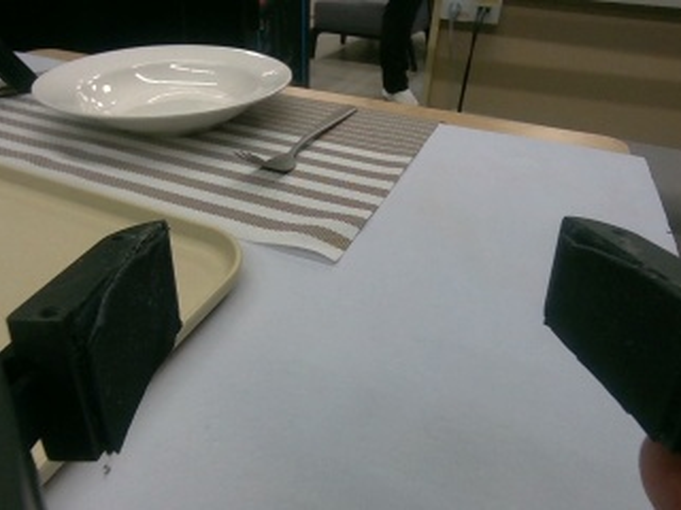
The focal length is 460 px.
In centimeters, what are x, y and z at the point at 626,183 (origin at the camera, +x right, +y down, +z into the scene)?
(21.1, -5.3, 34.4)

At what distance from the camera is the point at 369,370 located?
0.192 metres

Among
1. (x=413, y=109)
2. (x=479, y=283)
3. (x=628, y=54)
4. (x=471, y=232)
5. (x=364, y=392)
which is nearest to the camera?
(x=364, y=392)

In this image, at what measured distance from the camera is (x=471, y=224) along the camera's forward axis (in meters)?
0.287

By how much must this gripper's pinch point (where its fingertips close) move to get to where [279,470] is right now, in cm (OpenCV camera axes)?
(-2.7, 6.7, 4.3)

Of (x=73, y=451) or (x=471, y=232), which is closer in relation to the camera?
(x=73, y=451)

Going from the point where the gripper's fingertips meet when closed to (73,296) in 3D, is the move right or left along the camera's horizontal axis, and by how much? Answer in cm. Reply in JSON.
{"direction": "left", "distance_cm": 4.6}

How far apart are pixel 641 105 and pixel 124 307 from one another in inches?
64.65

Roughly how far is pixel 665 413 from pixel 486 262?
18.8cm

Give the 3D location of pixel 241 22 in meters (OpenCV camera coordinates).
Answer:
(-0.329, -0.775, 1.523)

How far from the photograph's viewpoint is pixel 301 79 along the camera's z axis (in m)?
2.112

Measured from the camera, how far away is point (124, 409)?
7.7 cm

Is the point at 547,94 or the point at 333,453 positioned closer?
the point at 333,453

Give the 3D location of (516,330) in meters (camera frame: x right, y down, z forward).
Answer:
(0.080, 0.035, 0.214)

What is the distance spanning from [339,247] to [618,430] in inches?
6.00

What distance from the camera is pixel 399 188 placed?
1.061ft

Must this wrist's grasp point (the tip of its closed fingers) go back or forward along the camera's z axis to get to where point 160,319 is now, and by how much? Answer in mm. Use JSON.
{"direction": "back", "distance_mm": 22}

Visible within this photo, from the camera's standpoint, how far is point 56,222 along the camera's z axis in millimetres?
264

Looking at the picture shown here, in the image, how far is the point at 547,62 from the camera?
138.5 cm

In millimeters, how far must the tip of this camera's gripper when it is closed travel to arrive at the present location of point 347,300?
115

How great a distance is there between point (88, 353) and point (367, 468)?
0.118 m

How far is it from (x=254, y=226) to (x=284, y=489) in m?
0.159

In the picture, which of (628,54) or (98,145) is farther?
(628,54)

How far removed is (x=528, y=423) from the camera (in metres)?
0.174

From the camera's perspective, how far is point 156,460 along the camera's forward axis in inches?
6.15

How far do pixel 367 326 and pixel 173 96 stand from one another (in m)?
0.344

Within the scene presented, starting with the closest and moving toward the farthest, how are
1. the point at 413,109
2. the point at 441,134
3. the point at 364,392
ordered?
1. the point at 364,392
2. the point at 441,134
3. the point at 413,109
